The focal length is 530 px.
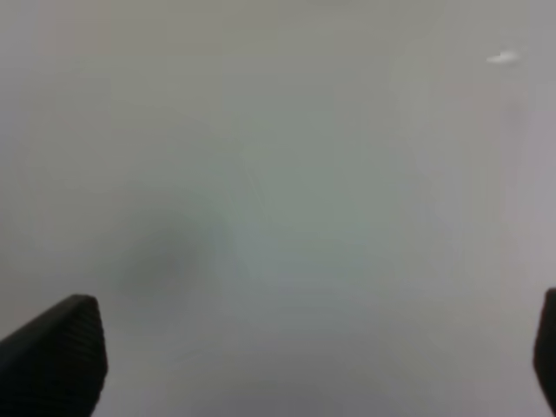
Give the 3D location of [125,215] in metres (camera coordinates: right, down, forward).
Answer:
(-0.076, 0.002, 0.253)

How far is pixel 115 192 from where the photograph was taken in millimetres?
255

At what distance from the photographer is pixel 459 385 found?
9.49 inches

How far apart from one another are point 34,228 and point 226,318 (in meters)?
0.101

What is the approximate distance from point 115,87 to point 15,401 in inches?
7.65

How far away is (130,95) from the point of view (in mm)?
260

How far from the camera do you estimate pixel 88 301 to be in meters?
0.123

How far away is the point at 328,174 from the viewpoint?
252 millimetres

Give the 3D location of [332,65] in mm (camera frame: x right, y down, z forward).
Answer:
(24, -71, 258)

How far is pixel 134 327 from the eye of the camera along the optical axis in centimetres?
24.7

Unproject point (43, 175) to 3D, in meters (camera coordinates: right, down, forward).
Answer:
(-0.116, -0.017, 0.257)

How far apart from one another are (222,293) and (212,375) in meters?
0.038

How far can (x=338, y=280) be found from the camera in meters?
0.247

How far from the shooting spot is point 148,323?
247mm

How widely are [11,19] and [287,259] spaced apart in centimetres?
18.3

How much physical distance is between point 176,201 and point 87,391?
0.464ft

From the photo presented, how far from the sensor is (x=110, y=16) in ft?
0.868

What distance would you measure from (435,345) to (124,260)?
0.150 m
